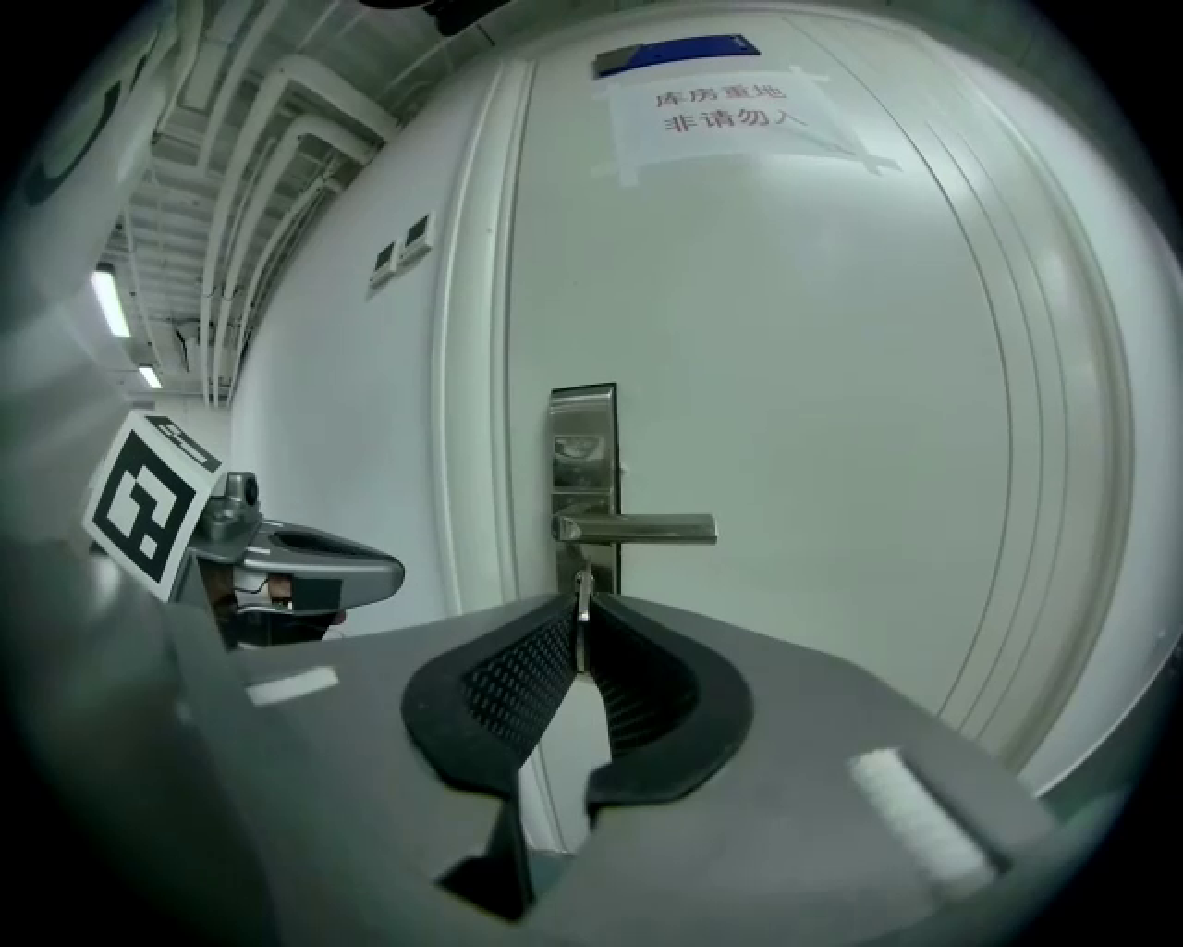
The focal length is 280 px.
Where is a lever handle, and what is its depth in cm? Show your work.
Pixel: (568, 528)
Opposite edges: (553, 527), (716, 530)
Size in the image = sqrt((716 - 553)^2 + (530 - 527)^2) = 163 px
Physical size: about 12.4 cm
Depth = focal length * physical size / size in the image = 280 * 12.4 / 163 = 21.3 cm
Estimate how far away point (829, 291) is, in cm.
17.7
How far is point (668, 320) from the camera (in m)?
0.234
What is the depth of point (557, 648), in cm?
8.7
